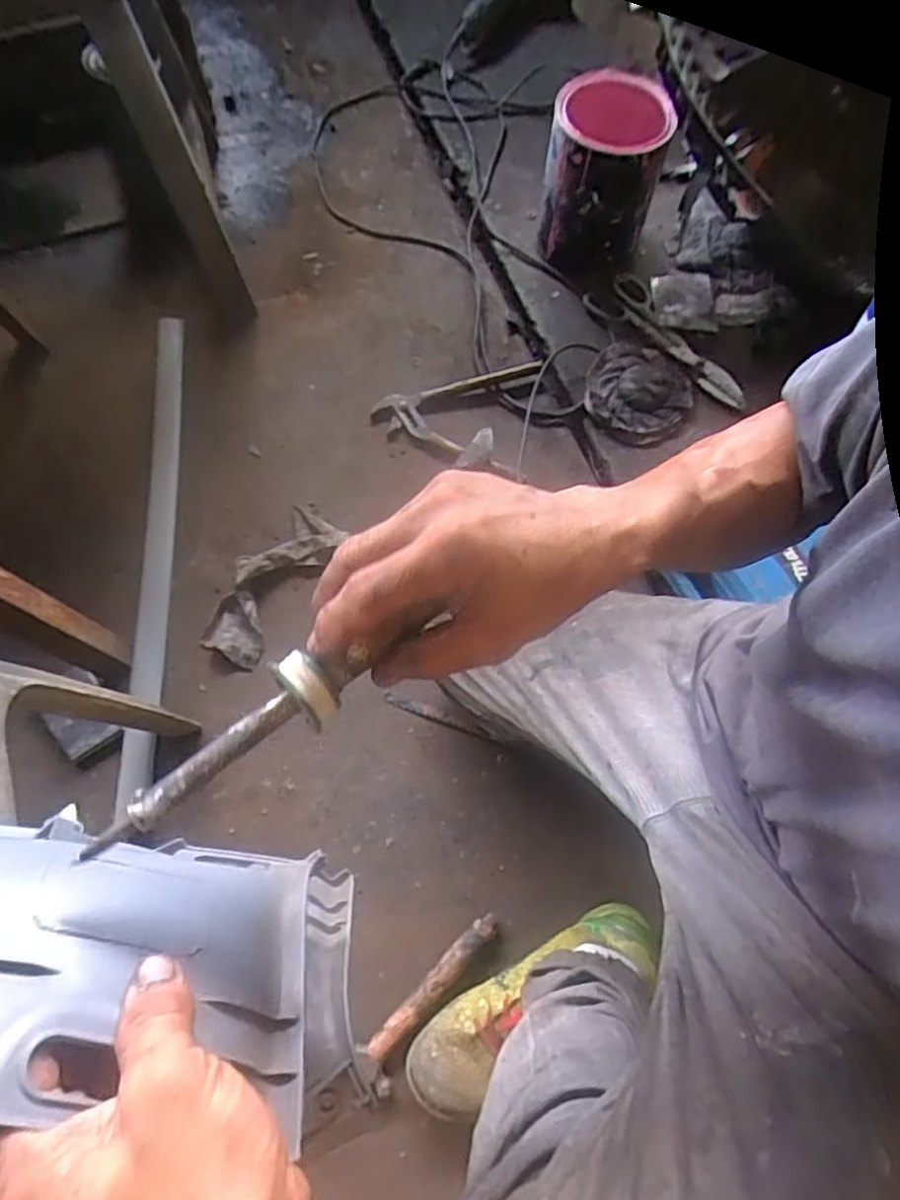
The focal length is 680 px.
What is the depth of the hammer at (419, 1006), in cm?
68.9
